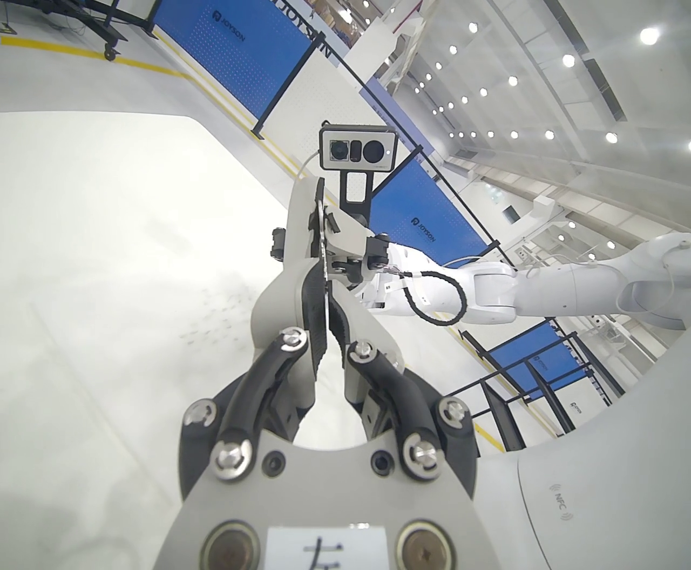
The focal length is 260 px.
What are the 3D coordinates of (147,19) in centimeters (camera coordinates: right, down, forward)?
(-189.4, -266.1, 228.7)

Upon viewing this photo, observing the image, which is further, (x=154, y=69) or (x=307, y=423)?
(x=154, y=69)

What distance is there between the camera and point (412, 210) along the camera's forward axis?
9.914ft

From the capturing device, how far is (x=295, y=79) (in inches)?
98.68

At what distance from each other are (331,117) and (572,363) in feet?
14.54

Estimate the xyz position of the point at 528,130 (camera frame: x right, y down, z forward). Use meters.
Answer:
(4.242, -3.408, 5.394)

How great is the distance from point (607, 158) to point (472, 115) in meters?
3.19

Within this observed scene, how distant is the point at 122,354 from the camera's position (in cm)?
21.7

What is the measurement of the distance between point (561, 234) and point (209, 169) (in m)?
7.33

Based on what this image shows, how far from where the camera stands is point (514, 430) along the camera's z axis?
1.73 meters

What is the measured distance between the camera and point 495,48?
4.50 metres

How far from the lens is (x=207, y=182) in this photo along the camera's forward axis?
17.87 inches

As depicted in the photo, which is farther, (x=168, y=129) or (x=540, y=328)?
(x=540, y=328)

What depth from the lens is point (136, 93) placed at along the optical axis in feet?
5.35

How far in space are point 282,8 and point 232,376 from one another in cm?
334.5

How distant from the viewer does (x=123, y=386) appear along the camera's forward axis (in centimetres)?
20.5

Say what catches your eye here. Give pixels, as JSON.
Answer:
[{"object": "thin flat metal key", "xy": [325, 265]}]
